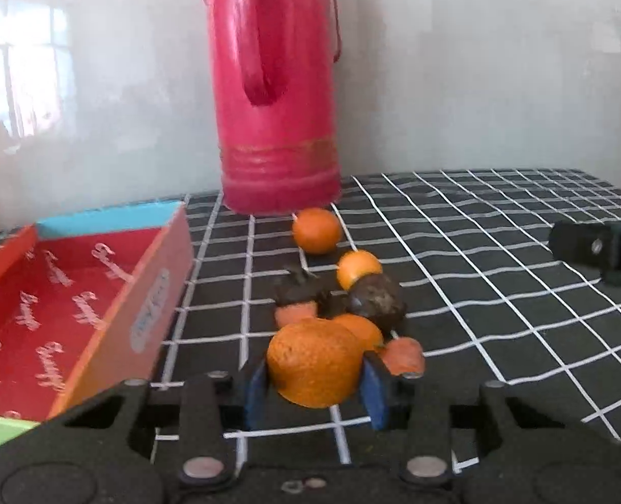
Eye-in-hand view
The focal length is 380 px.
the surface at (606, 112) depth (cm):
55.9
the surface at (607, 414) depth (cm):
14.4
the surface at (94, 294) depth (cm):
28.3
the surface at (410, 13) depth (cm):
47.2
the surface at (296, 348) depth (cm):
12.6
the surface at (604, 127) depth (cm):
57.2
